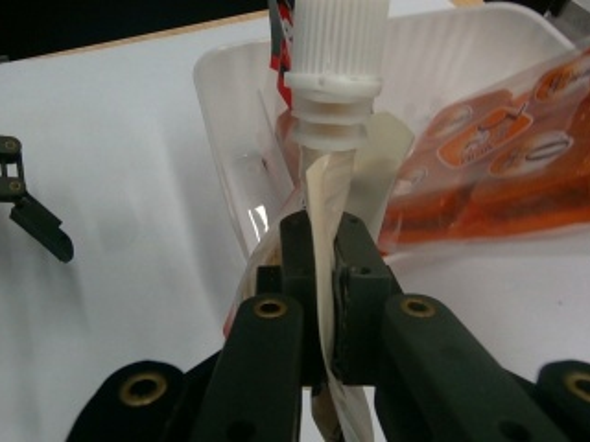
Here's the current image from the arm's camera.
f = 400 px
Comparing the spot at pixel (187,140) with the spot at pixel (388,214), the nearer to the camera is the spot at pixel (388,214).
The spot at pixel (530,295) appears at a camera distance of 26.5 centimetres.
The range from the camera to the spot at pixel (63,317) is 24.2 centimetres.
From the spot at pixel (85,371) to the spot at pixel (530,295) it is 28.0 centimetres.
The spot at pixel (507,332) appears at a camera distance of 25.1 centimetres.
